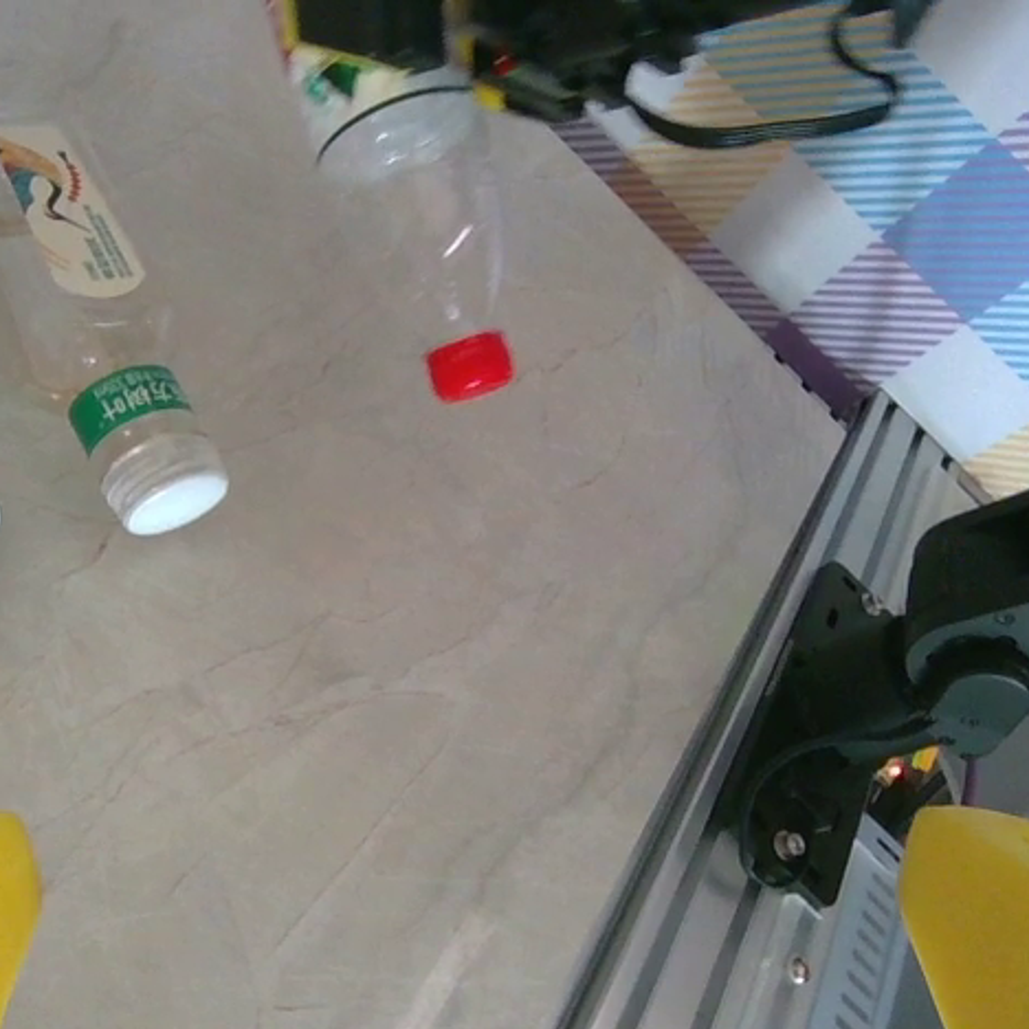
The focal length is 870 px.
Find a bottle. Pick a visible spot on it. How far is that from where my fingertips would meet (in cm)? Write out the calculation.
Where the fingertips would meet: pixel (467, 857), depth ≈ 9.3 cm
Bottle: pixel (89, 313), depth ≈ 29.4 cm
Ahead = object depth - fingertip depth = 29.4 - 9.3 = 20.1 cm
Right of the fingertips ≈ -12.8 cm
Down from the fingertips ≈ -10.9 cm
Straight-line distance = √(ahead² + right² + down²) = √(20.1² + (-12.8)² + (-10.9)²) = 26.2 cm
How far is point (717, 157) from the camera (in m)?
0.630
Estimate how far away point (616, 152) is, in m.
0.667
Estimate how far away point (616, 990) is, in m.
0.329
